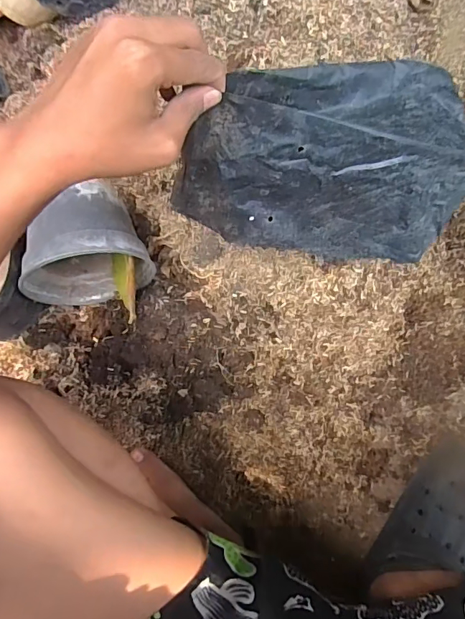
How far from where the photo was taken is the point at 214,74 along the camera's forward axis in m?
0.27

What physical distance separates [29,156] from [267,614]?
325 millimetres

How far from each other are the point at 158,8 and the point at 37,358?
0.40 m

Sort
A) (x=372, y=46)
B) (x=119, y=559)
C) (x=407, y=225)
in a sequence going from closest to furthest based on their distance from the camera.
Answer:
1. (x=119, y=559)
2. (x=407, y=225)
3. (x=372, y=46)

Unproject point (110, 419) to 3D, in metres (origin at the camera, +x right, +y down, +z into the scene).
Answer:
(-0.143, 0.131, 0.535)

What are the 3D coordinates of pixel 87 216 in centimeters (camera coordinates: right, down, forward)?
(-14.1, -9.1, 45.1)

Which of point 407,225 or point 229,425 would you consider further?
point 229,425

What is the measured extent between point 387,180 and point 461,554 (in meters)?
0.40

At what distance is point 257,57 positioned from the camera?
44.7cm

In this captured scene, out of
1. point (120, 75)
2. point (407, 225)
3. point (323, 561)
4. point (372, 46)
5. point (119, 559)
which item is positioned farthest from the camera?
point (323, 561)

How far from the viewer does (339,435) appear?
52.8 cm

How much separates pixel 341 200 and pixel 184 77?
16.5 centimetres

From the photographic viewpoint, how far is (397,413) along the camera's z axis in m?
0.55

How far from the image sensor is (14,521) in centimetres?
29.3

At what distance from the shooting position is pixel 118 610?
313 millimetres

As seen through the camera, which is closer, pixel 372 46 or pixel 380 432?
pixel 372 46

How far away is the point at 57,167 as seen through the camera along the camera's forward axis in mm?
243

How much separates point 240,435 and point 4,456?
30.1cm

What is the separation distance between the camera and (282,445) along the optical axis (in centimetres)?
53.5

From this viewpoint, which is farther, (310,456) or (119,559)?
(310,456)

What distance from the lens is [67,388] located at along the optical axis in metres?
0.52

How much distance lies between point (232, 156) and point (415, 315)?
0.32m

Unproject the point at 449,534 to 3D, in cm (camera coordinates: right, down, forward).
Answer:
(23.5, 24.4, 46.4)
